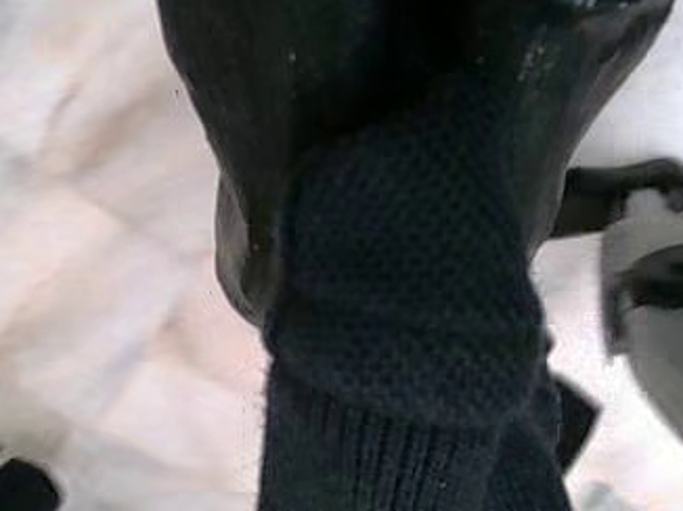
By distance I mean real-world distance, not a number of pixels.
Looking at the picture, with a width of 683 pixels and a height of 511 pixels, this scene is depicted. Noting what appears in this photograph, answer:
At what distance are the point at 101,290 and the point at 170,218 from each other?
0.118m

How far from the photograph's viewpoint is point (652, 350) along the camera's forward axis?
16.72 inches

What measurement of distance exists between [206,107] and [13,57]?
0.837m

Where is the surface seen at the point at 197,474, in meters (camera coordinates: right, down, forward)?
(-0.175, 0.266, 0.991)

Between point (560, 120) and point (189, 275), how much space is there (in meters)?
0.852

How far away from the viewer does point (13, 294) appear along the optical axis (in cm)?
91.6

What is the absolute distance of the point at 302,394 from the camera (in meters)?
0.065

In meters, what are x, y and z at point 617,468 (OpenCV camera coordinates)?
(0.318, 0.247, 0.958)

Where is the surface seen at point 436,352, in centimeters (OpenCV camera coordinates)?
(0.7, 0.7, 5.9)

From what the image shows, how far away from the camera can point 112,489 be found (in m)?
1.004

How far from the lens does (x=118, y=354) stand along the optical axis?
3.067ft

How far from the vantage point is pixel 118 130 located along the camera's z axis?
2.780ft

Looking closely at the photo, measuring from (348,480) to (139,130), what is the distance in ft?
2.696

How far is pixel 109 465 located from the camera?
3.250 feet

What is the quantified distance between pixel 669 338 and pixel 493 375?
38.8cm

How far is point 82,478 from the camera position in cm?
99.9

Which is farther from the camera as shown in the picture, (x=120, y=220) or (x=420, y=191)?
(x=120, y=220)

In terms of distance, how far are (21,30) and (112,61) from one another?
92 millimetres

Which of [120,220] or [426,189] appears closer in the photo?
[426,189]

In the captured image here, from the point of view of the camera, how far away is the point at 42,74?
2.734 feet
